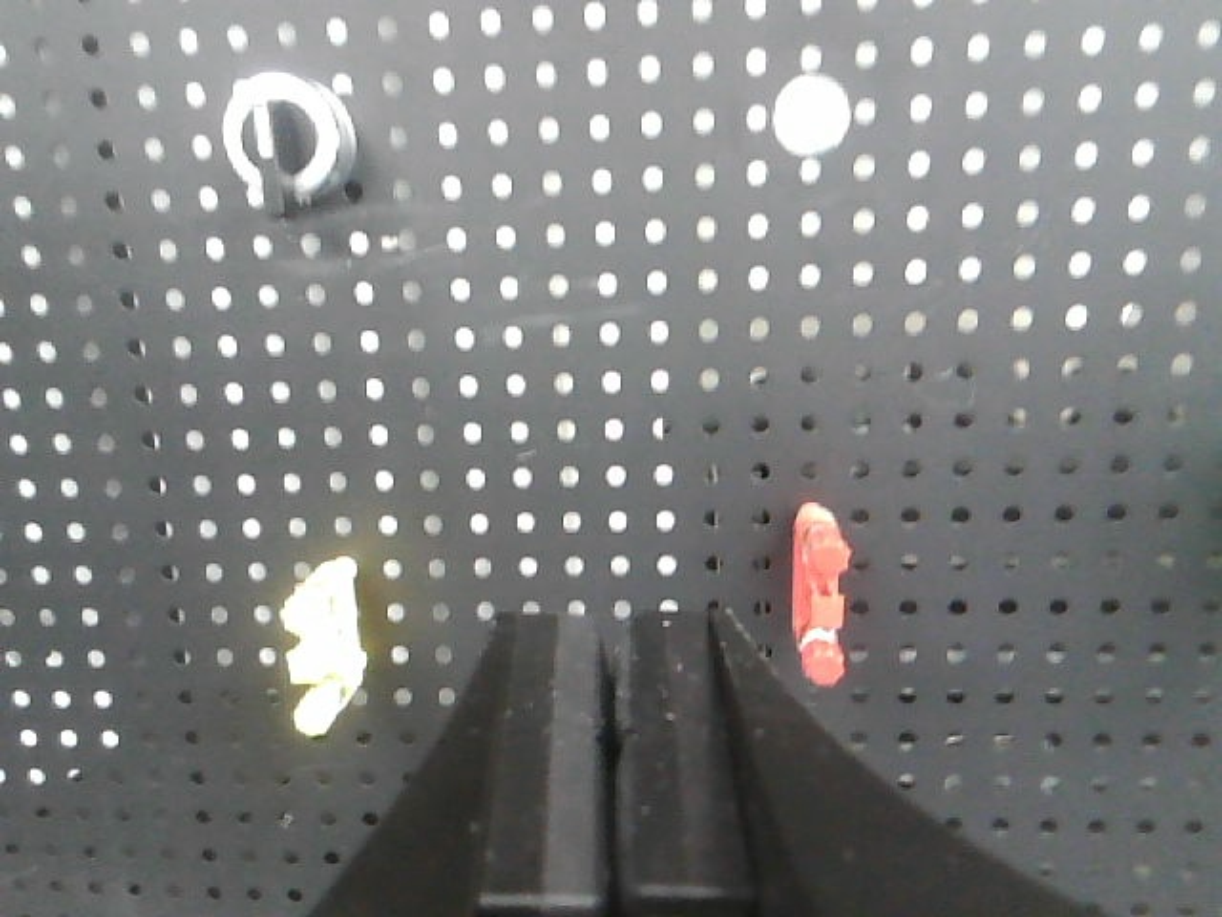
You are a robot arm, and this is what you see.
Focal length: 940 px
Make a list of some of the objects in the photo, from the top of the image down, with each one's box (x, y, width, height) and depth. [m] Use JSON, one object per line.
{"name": "black perforated board", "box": [0, 0, 1222, 917], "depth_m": 0.322}
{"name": "white ring", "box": [221, 71, 134, 132], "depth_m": 0.296}
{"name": "red plastic climbing hold", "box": [792, 502, 58, 184], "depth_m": 0.274}
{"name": "yellow climbing hold", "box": [279, 556, 88, 181], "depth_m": 0.316}

